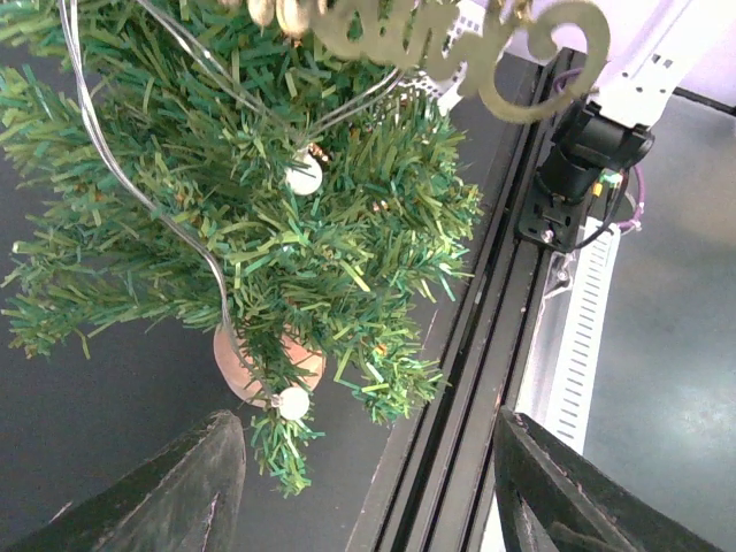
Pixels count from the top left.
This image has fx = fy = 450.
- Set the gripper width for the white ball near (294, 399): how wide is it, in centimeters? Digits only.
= 1.4
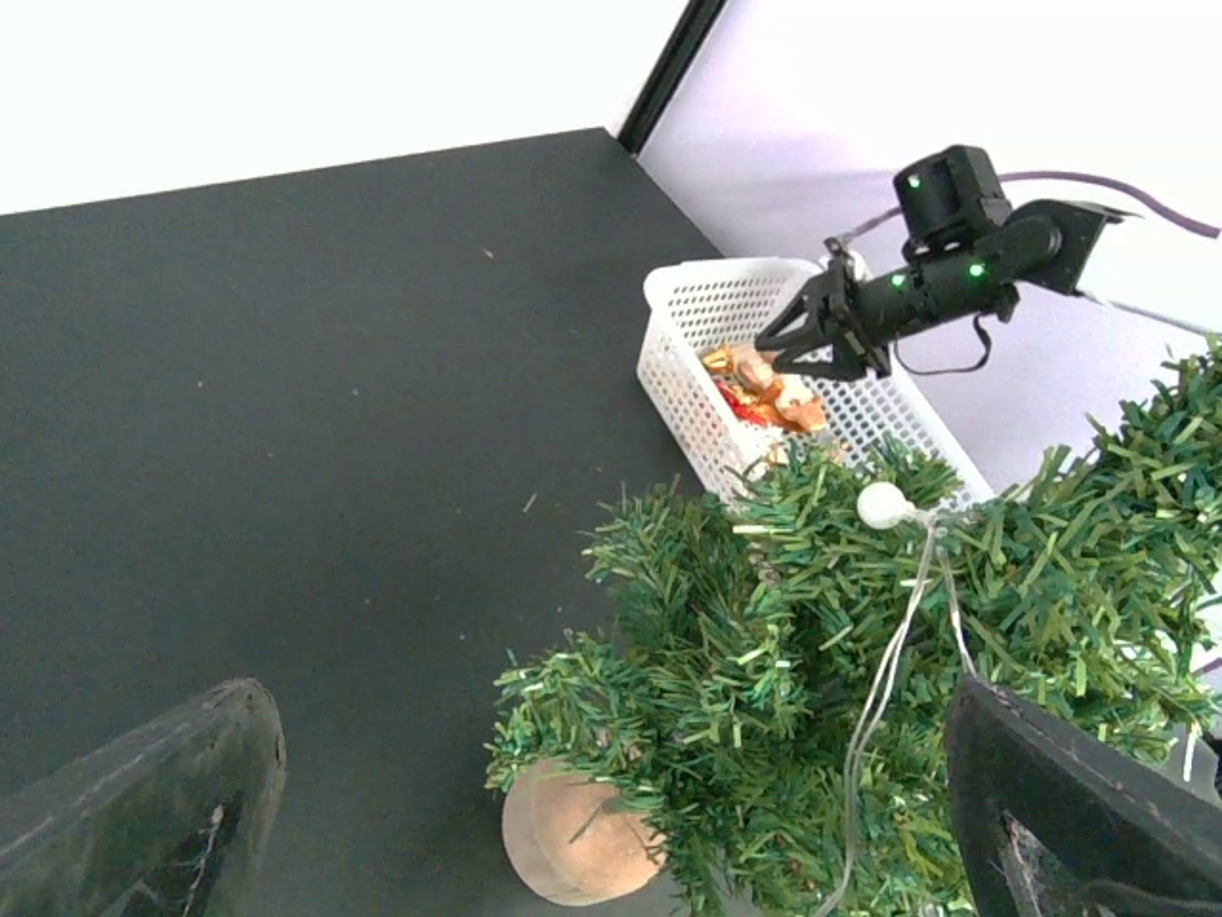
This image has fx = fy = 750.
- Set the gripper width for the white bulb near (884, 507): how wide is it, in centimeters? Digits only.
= 1.5
